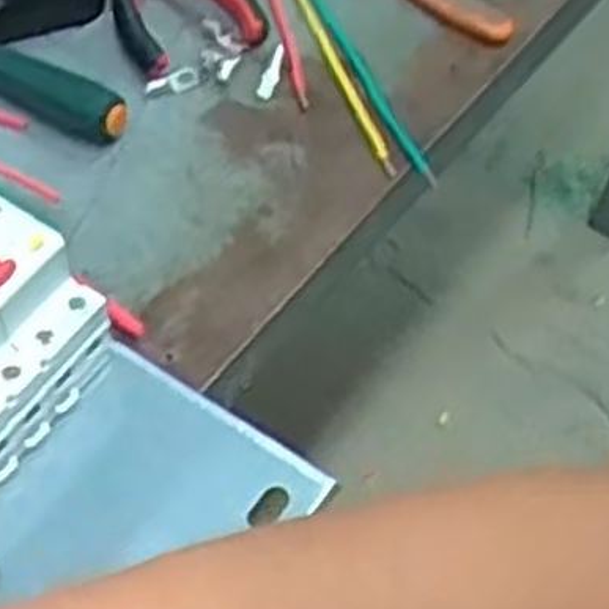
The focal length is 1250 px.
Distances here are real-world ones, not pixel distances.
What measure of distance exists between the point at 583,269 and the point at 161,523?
923 millimetres

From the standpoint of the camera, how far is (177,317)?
52.0cm

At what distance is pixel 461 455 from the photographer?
120.2 centimetres

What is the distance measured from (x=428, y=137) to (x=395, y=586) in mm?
338

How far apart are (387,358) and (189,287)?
736mm

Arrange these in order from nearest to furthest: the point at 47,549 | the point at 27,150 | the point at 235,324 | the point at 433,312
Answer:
1. the point at 47,549
2. the point at 235,324
3. the point at 27,150
4. the point at 433,312

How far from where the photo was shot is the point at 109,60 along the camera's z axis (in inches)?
23.55

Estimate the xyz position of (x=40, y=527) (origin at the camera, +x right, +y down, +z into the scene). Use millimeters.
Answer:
(-99, 84, 462)

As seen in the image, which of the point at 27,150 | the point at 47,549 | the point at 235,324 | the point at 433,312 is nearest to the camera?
the point at 47,549

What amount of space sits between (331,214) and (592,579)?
290mm

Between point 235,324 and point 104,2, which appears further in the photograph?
point 104,2

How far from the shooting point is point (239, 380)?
536 millimetres

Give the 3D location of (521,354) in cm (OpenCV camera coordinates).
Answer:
(21.3, 5.0, 125.5)

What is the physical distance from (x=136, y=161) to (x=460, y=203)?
81.7 centimetres

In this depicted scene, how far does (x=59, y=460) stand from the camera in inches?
18.69

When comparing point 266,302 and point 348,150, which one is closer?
point 266,302

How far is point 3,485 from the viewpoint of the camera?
466 millimetres

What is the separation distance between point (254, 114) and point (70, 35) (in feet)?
0.350

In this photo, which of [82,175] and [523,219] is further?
[523,219]

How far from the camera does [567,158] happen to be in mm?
1387

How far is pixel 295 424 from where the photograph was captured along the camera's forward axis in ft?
3.821

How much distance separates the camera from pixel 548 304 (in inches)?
50.74

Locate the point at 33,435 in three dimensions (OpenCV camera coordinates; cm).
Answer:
(-10.1, 4.9, 46.1)
